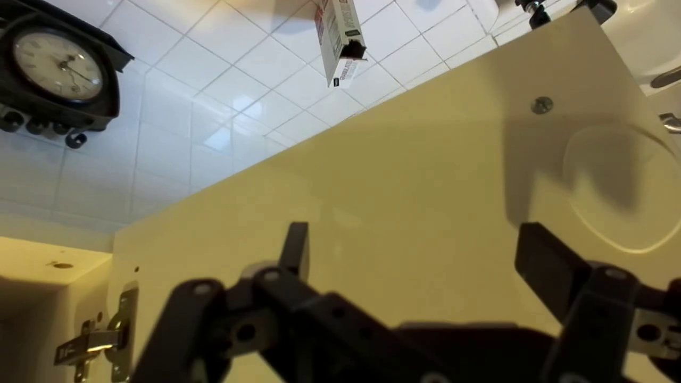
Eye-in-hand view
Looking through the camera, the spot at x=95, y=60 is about 66 cm away.
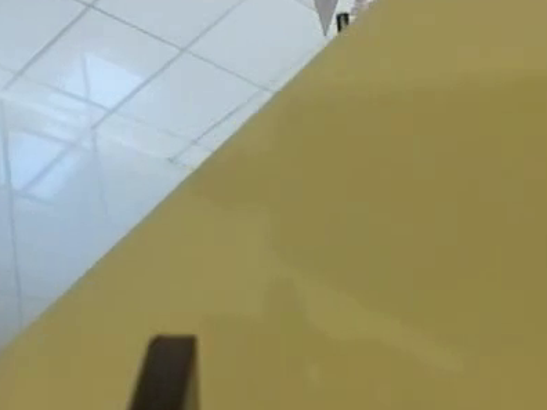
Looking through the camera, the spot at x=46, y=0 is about 89 cm away.
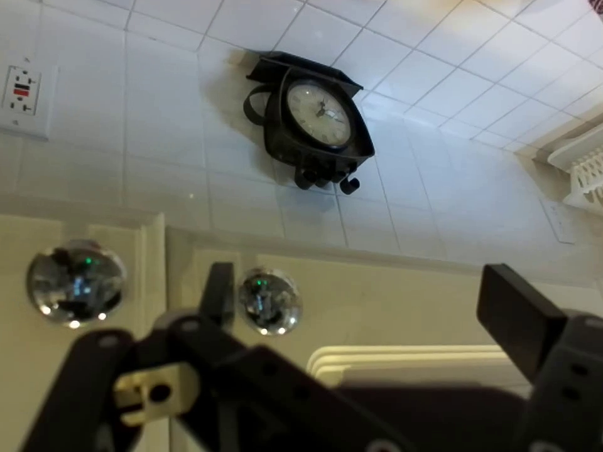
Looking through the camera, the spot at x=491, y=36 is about 78 cm away.
